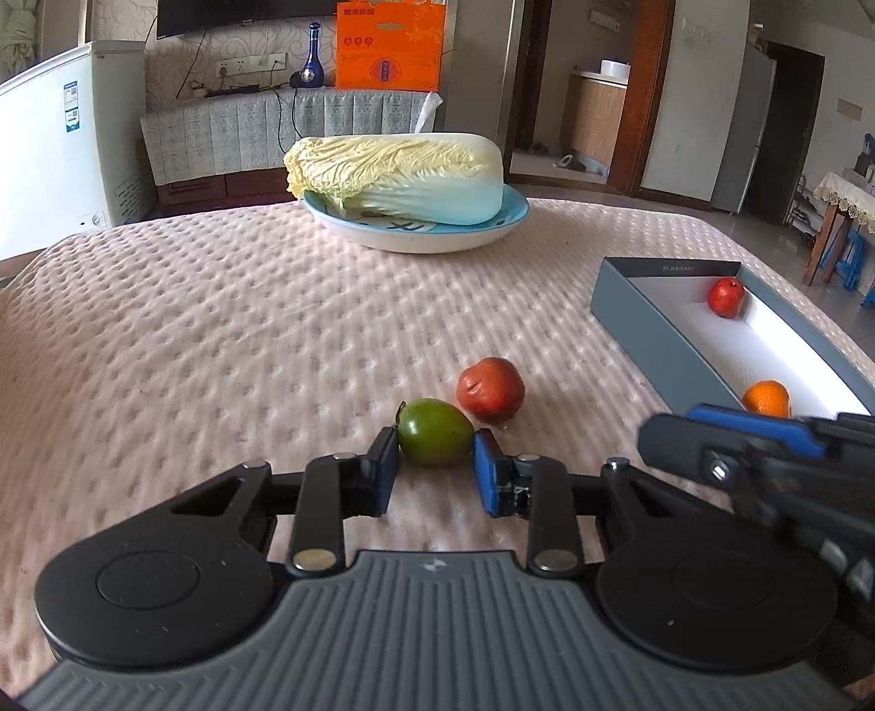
how wide would u say the green fruit at (436, 435) is
In mm, please.

29 millimeters

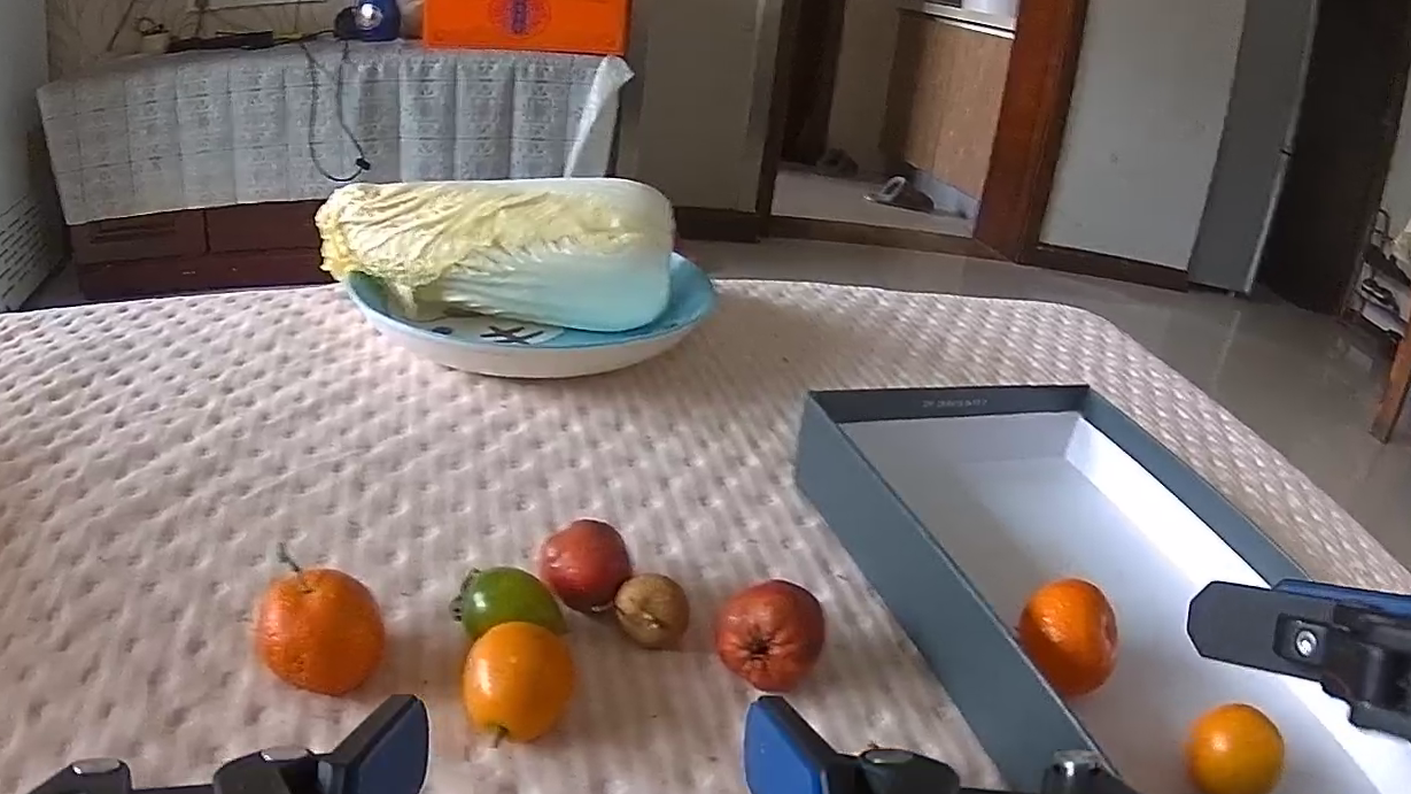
how wide would u say the red fruit at (772, 630) is
In mm, please.

33 millimeters

